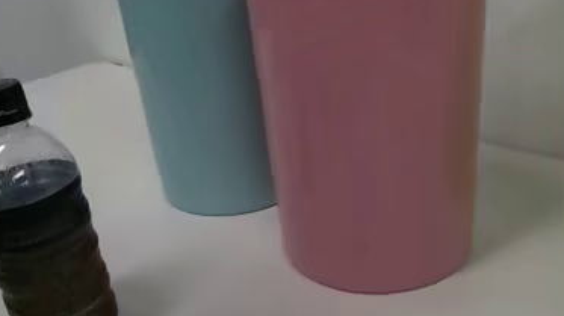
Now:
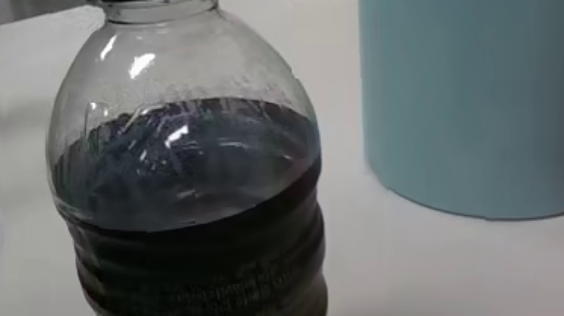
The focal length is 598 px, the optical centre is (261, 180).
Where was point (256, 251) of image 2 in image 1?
[51, 215]
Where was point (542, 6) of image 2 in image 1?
[217, 99]
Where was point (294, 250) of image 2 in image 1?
[69, 215]
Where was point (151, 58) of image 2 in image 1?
[4, 147]
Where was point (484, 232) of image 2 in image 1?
[220, 221]
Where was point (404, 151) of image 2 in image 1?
[173, 182]
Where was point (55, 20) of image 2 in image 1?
out of view
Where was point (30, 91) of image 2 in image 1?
out of view
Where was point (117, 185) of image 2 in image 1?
out of view
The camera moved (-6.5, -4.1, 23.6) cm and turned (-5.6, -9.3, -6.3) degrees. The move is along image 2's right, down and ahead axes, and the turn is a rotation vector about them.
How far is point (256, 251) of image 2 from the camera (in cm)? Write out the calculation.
Match in image 1: (51, 215)
Lens distortion: small
Without the rotation = (51, 215) rotated by (5.6, 9.3, 6.3) degrees = (156, 139)
Shift in y = 139 - 251 = -112 px
Pixels from centre = 139 - 180 = -41 px
Depth = (focal length × move down - pixels from centre × move ahead) / shift = (598 × (-4.1) - (-41) × 23.6) / (-112) = (-2451.8 - (-967.6)) / (-112) = -1484.2 / (-112) = 13.3 cm
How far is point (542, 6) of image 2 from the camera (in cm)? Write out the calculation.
Match in image 1: (217, 99)
Lens distortion: small
Without the rotation = (217, 99) rotated by (5.6, 9.3, 6.3) degrees = (327, 39)
Shift in x = 327 - 542 = -215 px
Pixels from centre = 327 - 261 = 66 px
Depth = (focal length × move right - pixels from centre × move ahead) / shift = (598 × (-6.5) - 66 × 23.6) / (-215) = (-3887 - 1557.6) / (-215) = -5444.6 / (-215) = 25.3 cm
